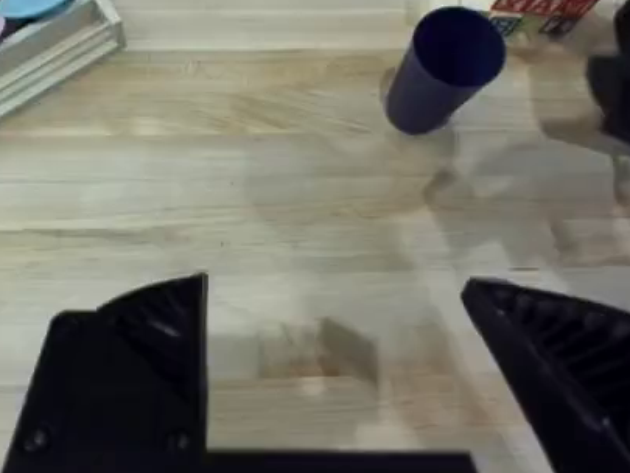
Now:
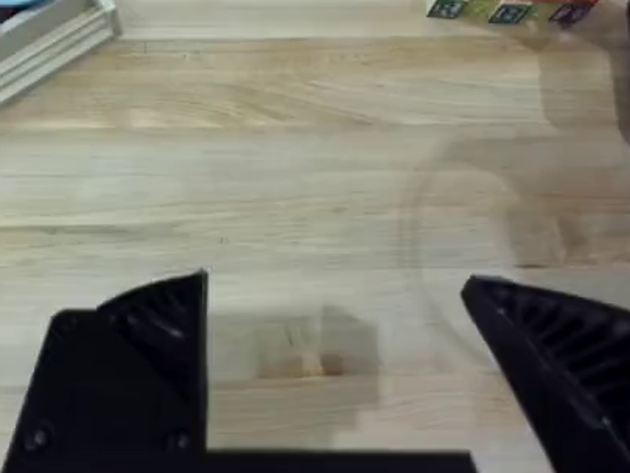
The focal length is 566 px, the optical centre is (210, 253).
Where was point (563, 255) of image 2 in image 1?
[556, 259]
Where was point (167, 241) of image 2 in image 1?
[169, 245]
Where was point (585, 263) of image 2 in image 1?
[577, 266]
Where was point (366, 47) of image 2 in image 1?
[362, 58]
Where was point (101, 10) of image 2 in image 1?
[107, 22]
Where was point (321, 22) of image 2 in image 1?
[318, 34]
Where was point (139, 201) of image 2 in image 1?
[142, 206]
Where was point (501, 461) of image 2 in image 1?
[497, 460]
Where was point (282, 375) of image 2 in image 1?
[281, 375]
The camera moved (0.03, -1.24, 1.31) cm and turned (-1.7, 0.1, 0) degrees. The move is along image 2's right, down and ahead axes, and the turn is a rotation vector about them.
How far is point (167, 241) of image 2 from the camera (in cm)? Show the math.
In image 1: (169, 245)
Lens distortion: small
With the camera's turn undone = (169, 245) rotated by (1.7, -0.1, 0) degrees = (168, 228)
Shift in y = 228 − 241 = -13 px
Pixels from centre = 228 − 253 = -25 px
Depth = (focal length × move down − pixels from centre × move ahead) / shift = (566 × (-1.24) − (-25) × 1.31) / (-13) = (-701.84 − (-32.75)) / (-13) = -669.09 / (-13) = 51.5 cm
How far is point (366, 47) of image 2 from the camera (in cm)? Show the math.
In image 1: (362, 58)
Lens distortion: small
With the camera's turn undone = (362, 58) rotated by (1.7, -0.1, 0) degrees = (363, 39)
Shift in y = 39 − 47 = -8 px, too small to triangulate
Depth ≈ 55.1 cm
